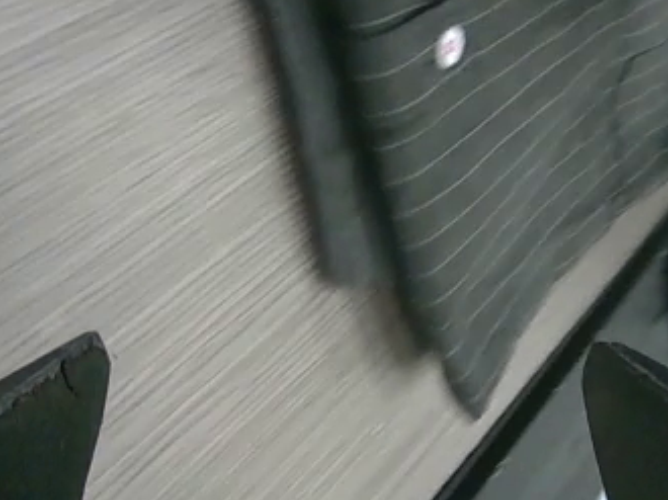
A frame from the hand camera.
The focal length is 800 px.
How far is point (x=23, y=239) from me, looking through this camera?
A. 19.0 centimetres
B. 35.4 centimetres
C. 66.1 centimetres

A. 19.0 centimetres

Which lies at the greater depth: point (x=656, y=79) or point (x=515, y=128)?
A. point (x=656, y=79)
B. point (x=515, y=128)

A. point (x=656, y=79)

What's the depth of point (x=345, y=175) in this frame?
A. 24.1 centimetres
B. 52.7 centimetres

A. 24.1 centimetres

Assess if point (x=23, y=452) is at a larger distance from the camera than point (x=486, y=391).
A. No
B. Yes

A. No

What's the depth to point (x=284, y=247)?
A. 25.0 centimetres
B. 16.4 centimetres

A. 25.0 centimetres

